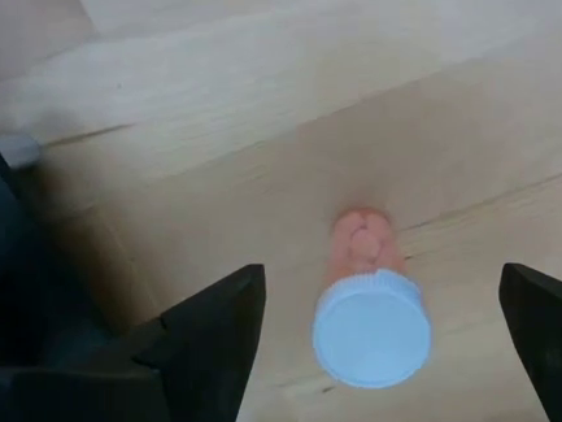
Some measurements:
What's the distance between the gripper's fingertips and the white cap at pixel 369,327? The gap is 0.020 m.
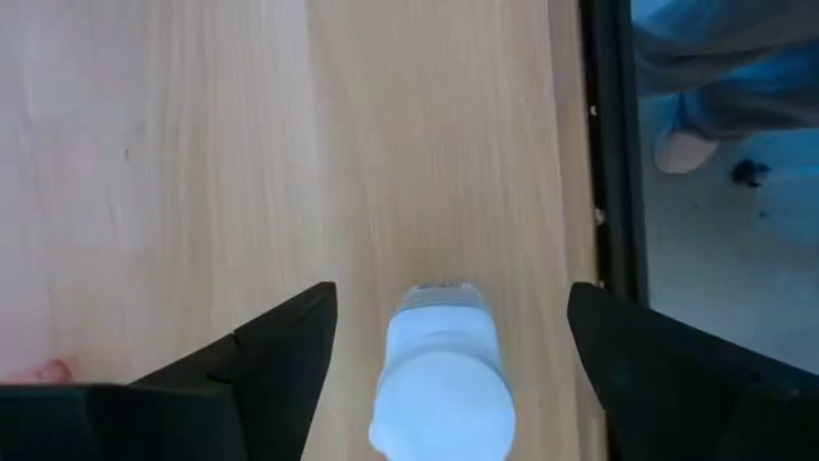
What's the distance between the gripper's fingertips and the white bottle? The gap is 0.025 m.
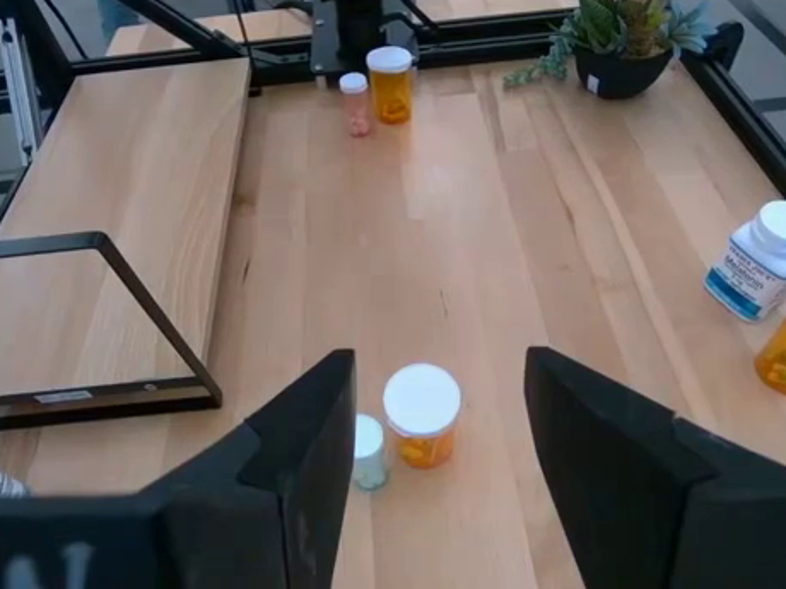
What's the distance between the gripper's fingertips and the bottles? The gap is 0.217 m.
